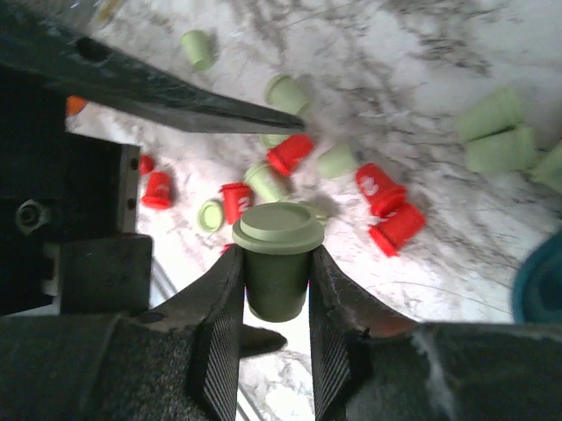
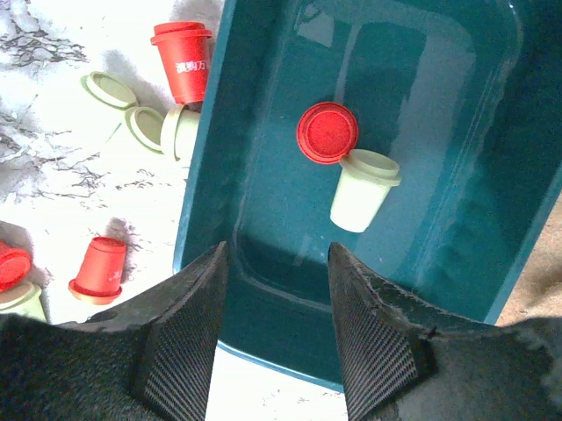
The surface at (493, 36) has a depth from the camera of 19.1 cm.
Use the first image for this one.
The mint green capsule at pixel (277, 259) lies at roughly 12.6 cm from the camera.
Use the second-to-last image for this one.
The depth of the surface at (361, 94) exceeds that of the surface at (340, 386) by 27.2 cm.
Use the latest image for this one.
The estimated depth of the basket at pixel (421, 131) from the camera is 20.9 cm.
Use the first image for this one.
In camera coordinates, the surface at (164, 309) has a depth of 8.0 cm.
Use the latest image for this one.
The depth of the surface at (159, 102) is 23.4 cm.
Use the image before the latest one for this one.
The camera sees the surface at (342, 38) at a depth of 34.7 cm.
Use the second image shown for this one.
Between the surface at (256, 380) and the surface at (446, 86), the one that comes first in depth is the surface at (446, 86).
